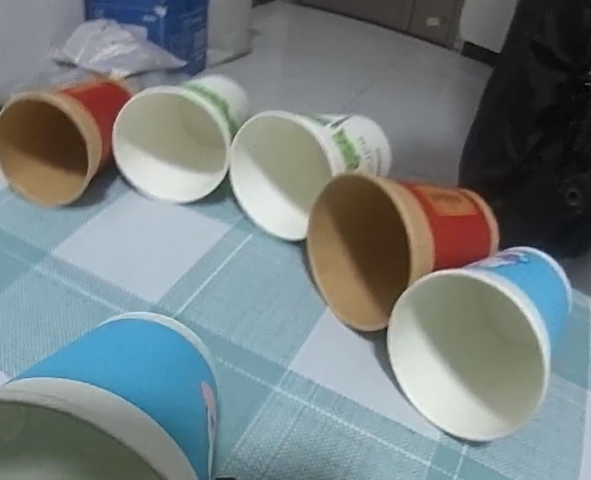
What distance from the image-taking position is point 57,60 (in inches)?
50.62

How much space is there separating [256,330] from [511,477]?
0.14m

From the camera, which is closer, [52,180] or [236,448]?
[236,448]

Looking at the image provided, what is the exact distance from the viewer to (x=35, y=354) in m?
0.20

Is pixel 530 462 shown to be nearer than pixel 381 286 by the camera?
Yes

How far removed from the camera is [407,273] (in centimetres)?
26.9

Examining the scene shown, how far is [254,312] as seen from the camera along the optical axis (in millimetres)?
242

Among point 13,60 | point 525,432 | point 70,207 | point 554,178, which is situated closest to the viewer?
point 525,432

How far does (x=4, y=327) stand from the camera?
20.9 centimetres

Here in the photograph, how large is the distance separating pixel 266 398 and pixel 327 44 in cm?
203.9

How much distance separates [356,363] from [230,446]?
73 mm

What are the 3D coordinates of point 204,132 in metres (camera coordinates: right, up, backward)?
(-0.050, 0.063, -0.289)

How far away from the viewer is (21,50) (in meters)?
1.17

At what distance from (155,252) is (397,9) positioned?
8.219 ft

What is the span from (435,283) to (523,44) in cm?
37.9

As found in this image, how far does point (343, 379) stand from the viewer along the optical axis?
220 millimetres

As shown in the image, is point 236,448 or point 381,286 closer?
point 236,448

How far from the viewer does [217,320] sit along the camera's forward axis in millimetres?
235

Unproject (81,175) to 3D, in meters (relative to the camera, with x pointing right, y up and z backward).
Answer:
(-0.131, 0.045, -0.301)

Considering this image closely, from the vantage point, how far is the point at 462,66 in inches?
85.69

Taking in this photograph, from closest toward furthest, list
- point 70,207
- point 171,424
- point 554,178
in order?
1. point 171,424
2. point 70,207
3. point 554,178

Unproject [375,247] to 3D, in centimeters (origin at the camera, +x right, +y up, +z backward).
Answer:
(4.3, -0.3, -27.4)

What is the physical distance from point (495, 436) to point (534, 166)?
35.9 cm
